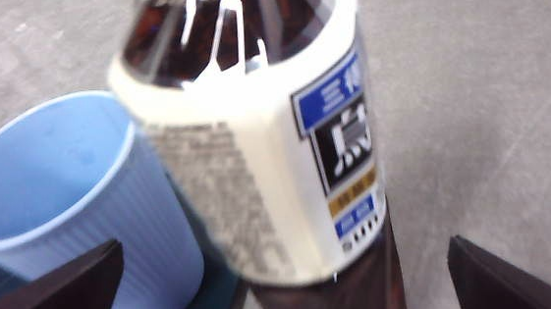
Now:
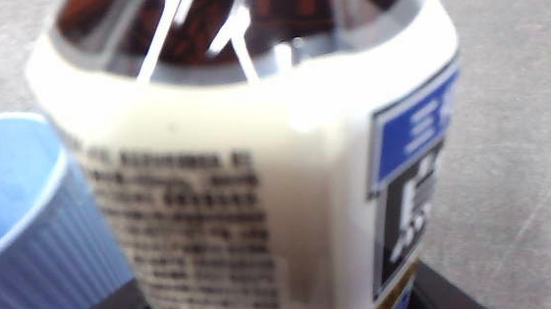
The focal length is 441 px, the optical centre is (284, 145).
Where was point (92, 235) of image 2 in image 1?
[157, 181]
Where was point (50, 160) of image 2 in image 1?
[115, 127]
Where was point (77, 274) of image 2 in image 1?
[150, 209]
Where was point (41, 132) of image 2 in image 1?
[107, 107]
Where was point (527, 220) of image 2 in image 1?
[510, 149]
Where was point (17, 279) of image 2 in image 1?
[112, 211]
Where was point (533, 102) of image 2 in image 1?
[518, 47]
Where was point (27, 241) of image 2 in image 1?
[116, 183]
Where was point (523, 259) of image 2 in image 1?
[506, 181]
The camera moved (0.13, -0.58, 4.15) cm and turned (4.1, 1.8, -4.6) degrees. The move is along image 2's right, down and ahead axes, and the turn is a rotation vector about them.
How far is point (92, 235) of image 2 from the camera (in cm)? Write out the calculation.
Match in image 1: (157, 181)
Lens distortion: small
With the camera's turn undone = (157, 181) rotated by (-4.1, -1.8, 4.6) degrees = (137, 202)
Parallax in x = 137 − 92 = 45 px
Pixels from centre = 137 − 284 = -147 px
Depth = (focal length × move right − pixels from centre × move ahead) / parallax = (441 × 0.13 − (-147) × 4.15) / 45 = (57.33 − (-610.05)) / 45 = 667.38 / 45 = 14.8 cm
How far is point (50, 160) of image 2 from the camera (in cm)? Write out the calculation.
Match in image 1: (115, 127)
Lens distortion: small
With the camera's turn undone = (115, 127) rotated by (-4.1, -1.8, 4.6) degrees = (100, 144)
Parallax in x = 100 − 50 = 50 px
Pixels from centre = 100 − 284 = -184 px
Depth = (focal length × move right − pixels from centre × move ahead) / parallax = (441 × 0.13 − (-184) × 4.15) / 50 = (57.33 − (-763.6)) / 50 = 820.93 / 50 = 16.4 cm
